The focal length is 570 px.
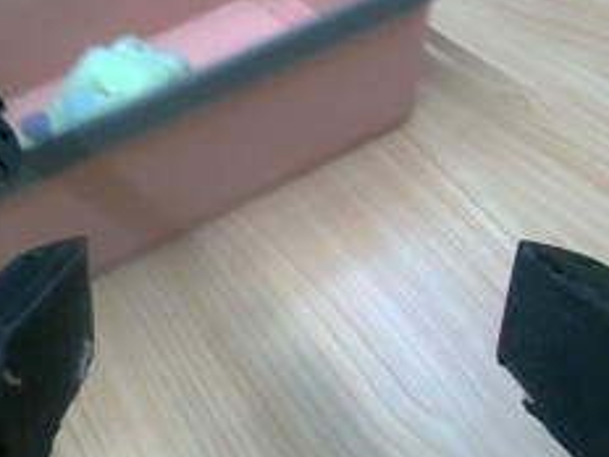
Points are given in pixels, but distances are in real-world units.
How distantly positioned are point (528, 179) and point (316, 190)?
10.1 cm

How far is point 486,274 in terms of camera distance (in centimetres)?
25.5

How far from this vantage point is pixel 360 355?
23.5 centimetres

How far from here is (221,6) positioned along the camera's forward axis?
1.325ft

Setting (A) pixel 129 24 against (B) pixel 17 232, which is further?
(A) pixel 129 24

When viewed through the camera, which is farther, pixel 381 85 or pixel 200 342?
pixel 381 85

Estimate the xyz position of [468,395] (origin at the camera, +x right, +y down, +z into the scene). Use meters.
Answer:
(0.061, 0.063, 0.222)

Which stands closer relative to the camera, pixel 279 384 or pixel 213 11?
pixel 279 384

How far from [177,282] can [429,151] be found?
14.6cm

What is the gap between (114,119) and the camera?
209 millimetres

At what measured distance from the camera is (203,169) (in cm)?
25.7

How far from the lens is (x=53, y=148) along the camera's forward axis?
203mm

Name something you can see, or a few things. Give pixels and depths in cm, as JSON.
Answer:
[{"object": "green glove", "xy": [114, 77], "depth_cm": 28.8}, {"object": "bin", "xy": [211, 80], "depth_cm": 22.0}]

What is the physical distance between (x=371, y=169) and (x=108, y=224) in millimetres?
135

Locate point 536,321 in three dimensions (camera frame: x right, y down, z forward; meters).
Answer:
(0.035, 0.014, 0.091)

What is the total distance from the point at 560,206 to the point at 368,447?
145 millimetres

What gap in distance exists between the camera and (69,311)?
82 mm

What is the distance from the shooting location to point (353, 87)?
27.3 centimetres
